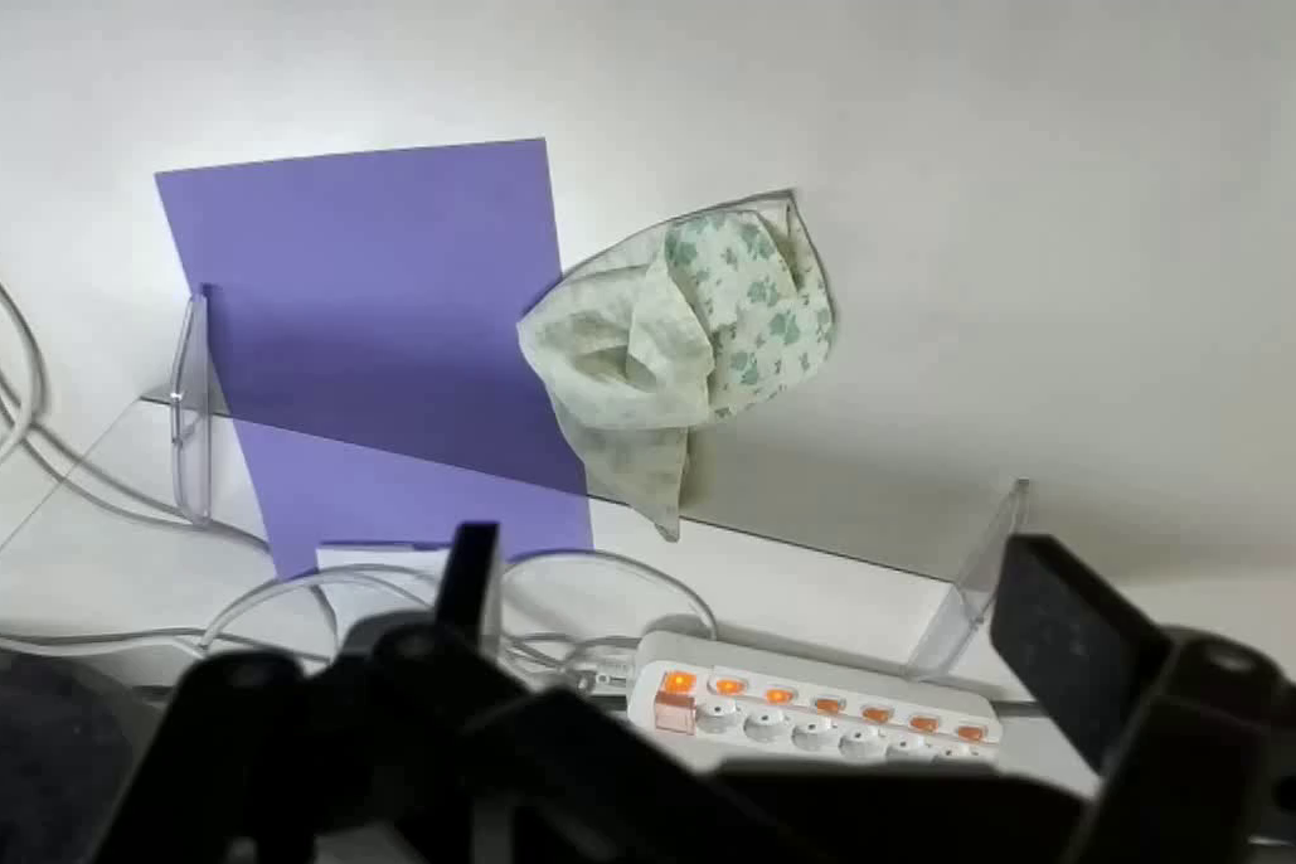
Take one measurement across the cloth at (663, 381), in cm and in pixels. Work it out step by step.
True span ~ 20.5 cm
Endpoints: (563, 432), (828, 299)
Span in the image = sqrt((828 - 563)**2 + (432 - 299)**2) = 297 px
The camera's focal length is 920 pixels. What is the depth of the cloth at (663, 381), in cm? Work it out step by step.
Depth = focal length * true span / span in the image = 920 * 20.5 / 297 = 63.5 cm
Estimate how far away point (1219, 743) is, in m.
0.092
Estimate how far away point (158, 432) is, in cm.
70.2
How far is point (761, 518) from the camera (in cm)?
72.0
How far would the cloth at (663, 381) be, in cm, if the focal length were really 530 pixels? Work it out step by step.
Depth = focal length * true span / span in the image = 530 * 20.5 / 297 = 36.6 cm
